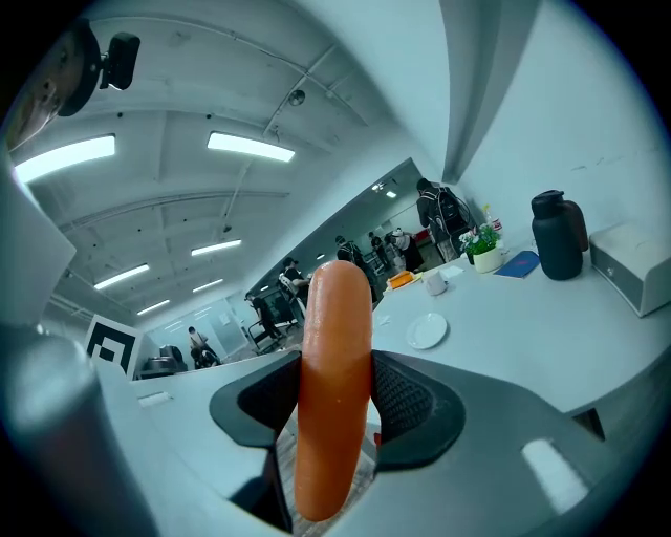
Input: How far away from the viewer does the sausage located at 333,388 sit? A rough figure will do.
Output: 8 cm
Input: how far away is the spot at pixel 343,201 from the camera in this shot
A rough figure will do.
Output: 295 cm
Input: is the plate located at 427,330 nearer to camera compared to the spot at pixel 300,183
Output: Yes
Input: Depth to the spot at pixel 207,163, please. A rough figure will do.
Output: 168 cm
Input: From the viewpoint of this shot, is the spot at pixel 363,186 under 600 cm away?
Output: Yes
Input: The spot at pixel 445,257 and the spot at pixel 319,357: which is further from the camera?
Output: The spot at pixel 445,257
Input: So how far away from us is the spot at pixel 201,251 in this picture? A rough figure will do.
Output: 275 cm
